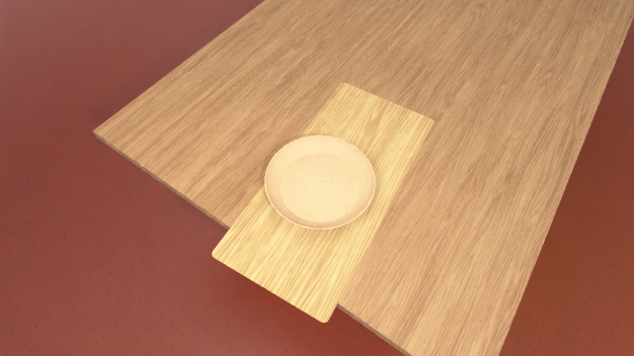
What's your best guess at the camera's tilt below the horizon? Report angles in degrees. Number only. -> 58
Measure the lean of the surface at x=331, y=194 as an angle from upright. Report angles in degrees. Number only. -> 90
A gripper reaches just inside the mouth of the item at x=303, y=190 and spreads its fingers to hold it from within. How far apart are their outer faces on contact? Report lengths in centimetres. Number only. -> 23.7
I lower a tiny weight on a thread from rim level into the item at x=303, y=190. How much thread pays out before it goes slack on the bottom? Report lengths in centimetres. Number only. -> 2.9
